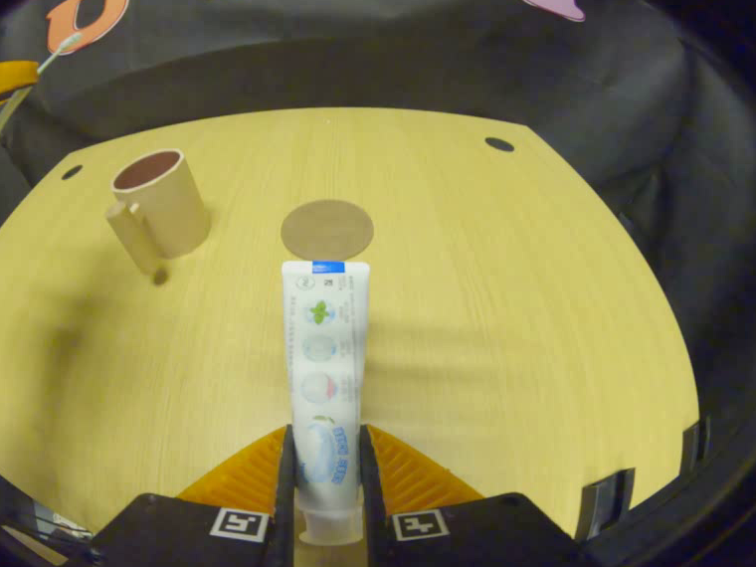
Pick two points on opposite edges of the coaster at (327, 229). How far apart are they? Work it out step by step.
Real span: about 9.5 cm
Edges: (281, 229), (374, 229)
Span in pixels = 374 - 281 = 93 px
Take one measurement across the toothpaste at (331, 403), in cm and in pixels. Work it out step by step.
Real span: about 2.7 cm
Edges: (290, 403), (360, 403)
Span in pixels = 360 - 290 = 70 px
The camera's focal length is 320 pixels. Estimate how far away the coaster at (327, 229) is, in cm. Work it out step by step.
Depth = focal length * real span / span in pixels = 320 * 9.5 / 93 = 32.7 cm
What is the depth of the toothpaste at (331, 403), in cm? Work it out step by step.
Depth = focal length * real span / span in pixels = 320 * 2.7 / 70 = 12.3 cm
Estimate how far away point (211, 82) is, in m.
0.46
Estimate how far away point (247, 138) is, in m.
0.46
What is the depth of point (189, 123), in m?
0.53
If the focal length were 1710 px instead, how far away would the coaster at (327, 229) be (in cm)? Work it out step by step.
Depth = focal length * real span / span in pixels = 1710 * 9.5 / 93 = 174.7 cm
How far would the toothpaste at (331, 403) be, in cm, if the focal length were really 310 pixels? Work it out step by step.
Depth = focal length * real span / span in pixels = 310 * 2.7 / 70 = 12.0 cm
